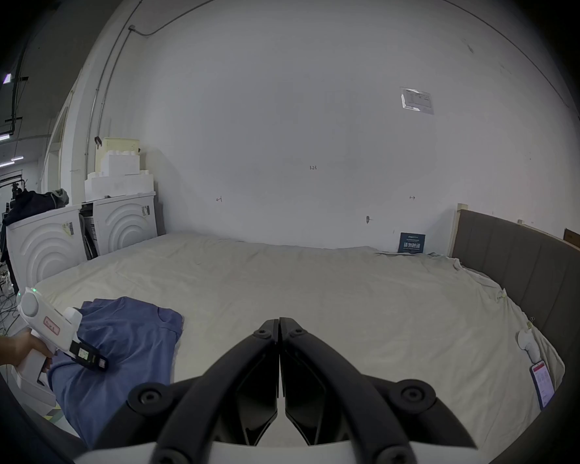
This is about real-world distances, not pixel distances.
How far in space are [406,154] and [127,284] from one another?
59.62 inches

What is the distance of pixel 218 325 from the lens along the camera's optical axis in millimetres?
403

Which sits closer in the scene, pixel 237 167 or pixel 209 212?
pixel 237 167

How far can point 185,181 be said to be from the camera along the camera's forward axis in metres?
1.272

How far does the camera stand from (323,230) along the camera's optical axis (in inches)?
43.85

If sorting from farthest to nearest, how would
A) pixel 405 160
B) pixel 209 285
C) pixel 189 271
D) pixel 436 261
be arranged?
pixel 405 160 > pixel 436 261 > pixel 189 271 > pixel 209 285

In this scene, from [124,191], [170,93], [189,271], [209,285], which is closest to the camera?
[209,285]

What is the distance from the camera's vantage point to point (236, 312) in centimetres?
46.1

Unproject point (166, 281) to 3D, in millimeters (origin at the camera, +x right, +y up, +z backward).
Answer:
(-459, -180, -574)

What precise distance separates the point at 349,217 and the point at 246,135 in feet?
2.728

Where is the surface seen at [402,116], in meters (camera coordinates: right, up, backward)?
(0.683, 0.700, -0.849)

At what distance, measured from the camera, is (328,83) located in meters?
0.901

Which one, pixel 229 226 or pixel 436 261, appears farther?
pixel 229 226

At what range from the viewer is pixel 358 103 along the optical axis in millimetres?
897

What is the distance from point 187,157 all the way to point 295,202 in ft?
3.031

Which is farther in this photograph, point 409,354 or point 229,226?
point 229,226

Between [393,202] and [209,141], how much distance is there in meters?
1.284

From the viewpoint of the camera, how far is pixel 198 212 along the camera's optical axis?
1300 millimetres

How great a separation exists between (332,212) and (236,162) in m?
0.701

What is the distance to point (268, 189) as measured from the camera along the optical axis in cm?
113.9

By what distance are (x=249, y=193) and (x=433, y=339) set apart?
3.851ft

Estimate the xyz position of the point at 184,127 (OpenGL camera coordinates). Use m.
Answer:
(-0.830, 0.843, -1.176)

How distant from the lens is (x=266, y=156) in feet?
3.599
